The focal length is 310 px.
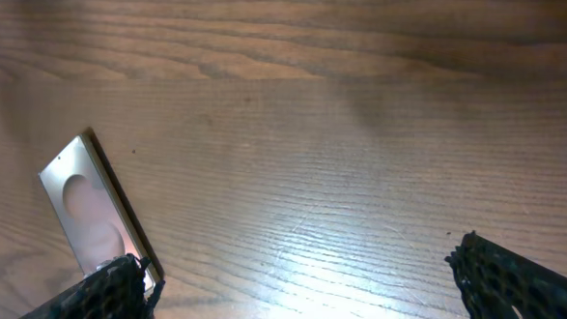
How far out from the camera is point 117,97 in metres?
0.29

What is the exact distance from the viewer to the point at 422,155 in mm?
206

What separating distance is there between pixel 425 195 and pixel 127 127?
25.9 centimetres

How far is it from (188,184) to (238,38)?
5.02 inches

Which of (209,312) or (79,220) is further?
(79,220)

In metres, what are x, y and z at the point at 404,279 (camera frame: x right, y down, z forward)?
(0.082, 0.082, 0.211)

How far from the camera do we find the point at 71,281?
31.9 cm

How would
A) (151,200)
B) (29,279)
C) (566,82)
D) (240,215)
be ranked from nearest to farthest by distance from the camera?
(566,82) < (240,215) < (151,200) < (29,279)

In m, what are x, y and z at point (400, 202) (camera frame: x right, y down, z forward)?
(0.079, 0.029, 0.211)

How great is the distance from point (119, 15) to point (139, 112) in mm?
95

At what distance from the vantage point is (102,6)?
30.0 cm

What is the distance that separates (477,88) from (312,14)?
12.4cm

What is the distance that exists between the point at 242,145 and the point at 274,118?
0.03 metres

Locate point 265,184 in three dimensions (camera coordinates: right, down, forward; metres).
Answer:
(-0.014, 0.019, 0.245)

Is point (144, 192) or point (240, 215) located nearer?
point (240, 215)

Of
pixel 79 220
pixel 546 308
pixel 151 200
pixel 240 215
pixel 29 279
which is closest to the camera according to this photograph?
pixel 546 308

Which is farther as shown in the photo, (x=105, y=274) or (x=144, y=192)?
(x=144, y=192)

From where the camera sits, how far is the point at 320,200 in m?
0.23

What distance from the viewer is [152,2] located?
28.0 cm

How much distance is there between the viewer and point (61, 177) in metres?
0.31

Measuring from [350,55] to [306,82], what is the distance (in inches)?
1.42

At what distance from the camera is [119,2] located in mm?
293

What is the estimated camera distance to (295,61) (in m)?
0.23
